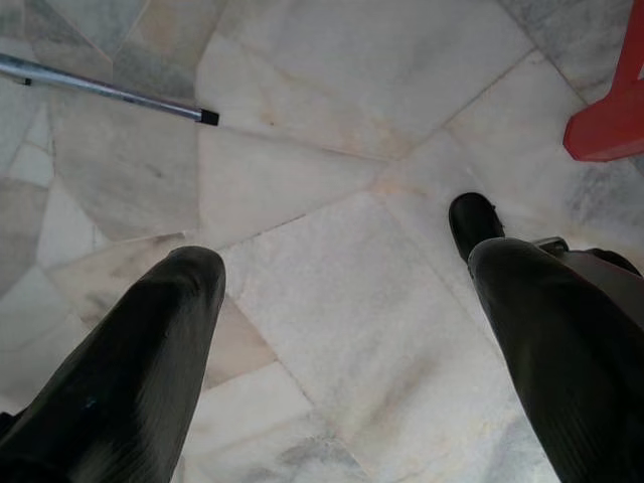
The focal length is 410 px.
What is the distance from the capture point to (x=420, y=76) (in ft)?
2.015

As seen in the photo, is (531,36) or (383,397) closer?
(531,36)

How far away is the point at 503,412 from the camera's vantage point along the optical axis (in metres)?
0.654

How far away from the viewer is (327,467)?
0.737 meters

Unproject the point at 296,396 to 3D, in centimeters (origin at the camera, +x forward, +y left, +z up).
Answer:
(73.0, 5.2, -27.6)

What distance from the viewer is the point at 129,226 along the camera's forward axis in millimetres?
761

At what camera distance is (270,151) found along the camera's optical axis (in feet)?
2.218

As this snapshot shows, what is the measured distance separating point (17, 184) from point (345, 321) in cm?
71.3

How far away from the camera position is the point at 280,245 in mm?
696

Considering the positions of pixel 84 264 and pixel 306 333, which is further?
pixel 84 264

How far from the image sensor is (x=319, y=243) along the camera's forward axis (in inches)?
26.82

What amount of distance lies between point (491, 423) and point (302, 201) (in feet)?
1.565

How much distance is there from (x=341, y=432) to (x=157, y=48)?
742mm

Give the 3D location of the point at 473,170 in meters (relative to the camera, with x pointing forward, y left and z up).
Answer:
(0.619, -0.226, 0.111)

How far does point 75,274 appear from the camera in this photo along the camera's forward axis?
814 mm

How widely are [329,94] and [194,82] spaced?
0.236 meters

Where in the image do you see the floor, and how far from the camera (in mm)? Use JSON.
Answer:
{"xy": [332, 130], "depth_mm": 650}

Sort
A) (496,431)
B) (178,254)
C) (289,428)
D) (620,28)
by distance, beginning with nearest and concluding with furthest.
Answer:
(178,254), (620,28), (496,431), (289,428)
